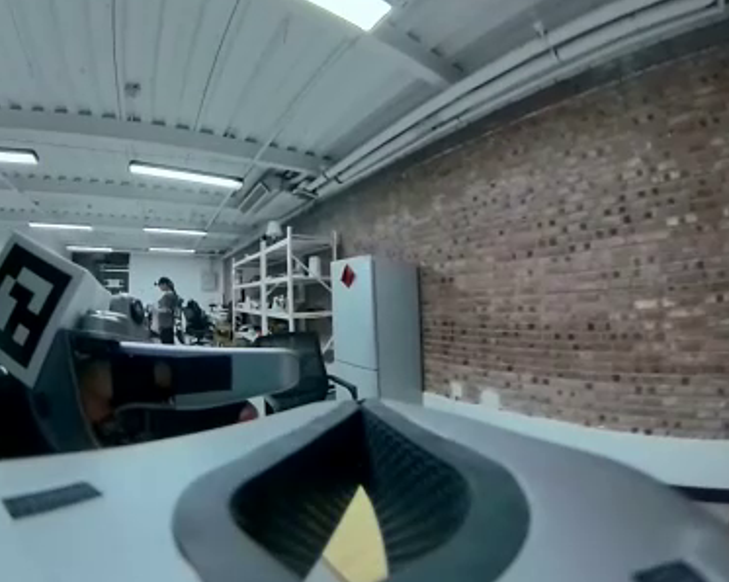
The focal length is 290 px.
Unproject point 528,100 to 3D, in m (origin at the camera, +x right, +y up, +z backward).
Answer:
(1.121, 1.256, -1.585)

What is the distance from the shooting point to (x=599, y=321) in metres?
1.408

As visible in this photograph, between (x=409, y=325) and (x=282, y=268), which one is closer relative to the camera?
(x=409, y=325)

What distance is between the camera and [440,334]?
2.325m

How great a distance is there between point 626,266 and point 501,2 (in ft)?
5.480

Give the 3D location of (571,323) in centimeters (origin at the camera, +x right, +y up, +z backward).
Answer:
(120.9, -21.5, -153.5)

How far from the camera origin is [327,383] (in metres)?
2.062

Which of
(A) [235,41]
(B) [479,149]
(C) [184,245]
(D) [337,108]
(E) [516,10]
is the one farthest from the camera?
(C) [184,245]

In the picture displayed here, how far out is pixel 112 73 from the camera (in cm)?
140.5

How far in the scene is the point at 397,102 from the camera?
2.211 m

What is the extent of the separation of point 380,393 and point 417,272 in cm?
103.1

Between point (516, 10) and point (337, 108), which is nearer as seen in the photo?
point (516, 10)

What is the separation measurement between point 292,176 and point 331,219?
743 mm

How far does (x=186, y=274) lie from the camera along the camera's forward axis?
16.835ft

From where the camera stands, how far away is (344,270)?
2287 mm

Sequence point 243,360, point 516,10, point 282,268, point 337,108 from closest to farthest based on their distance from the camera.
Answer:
point 243,360 < point 516,10 < point 337,108 < point 282,268

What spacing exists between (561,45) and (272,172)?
326.4 cm

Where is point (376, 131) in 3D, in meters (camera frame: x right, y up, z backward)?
(0.120, 1.596, -2.691)

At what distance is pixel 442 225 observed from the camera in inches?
88.81

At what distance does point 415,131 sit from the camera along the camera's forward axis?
206.0 cm

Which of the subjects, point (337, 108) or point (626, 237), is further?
point (337, 108)

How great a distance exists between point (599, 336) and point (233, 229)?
5.011 metres

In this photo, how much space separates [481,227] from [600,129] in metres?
0.997
